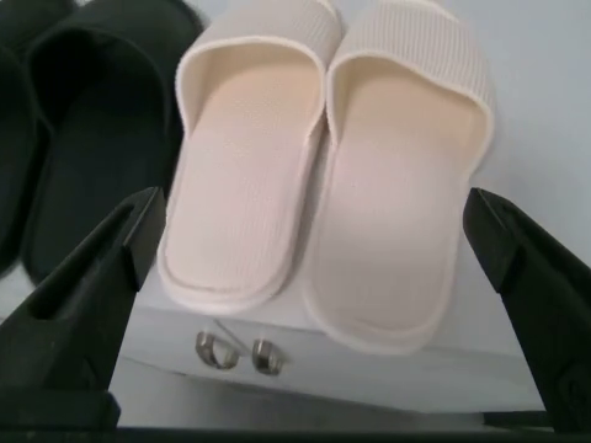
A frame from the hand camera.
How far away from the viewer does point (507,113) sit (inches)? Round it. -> Somewhere near 11 in.
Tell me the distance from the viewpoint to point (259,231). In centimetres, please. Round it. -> Point (259,231) sits about 24 cm away.
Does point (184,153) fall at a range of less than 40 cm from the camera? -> yes
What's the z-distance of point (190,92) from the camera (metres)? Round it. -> 0.27 m.
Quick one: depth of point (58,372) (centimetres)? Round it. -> 7 cm, roughly.
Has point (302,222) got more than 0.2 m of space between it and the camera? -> yes
